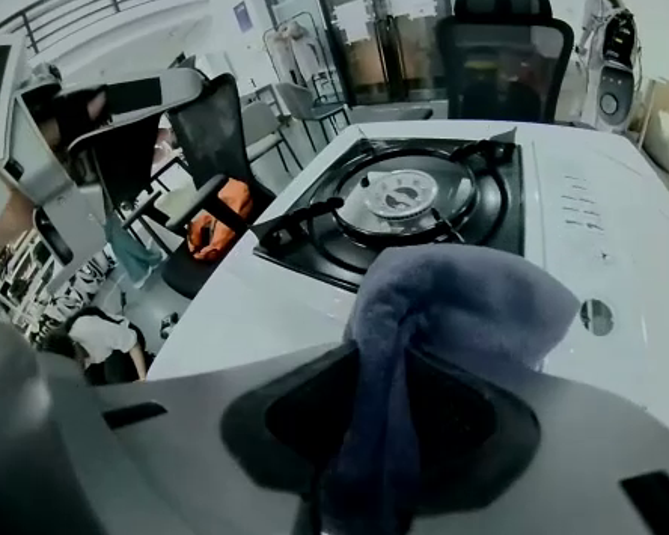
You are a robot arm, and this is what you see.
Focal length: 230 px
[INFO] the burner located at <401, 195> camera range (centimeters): 20.2
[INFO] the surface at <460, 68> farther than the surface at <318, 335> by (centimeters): 33.7
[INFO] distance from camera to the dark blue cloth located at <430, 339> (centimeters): 9.4
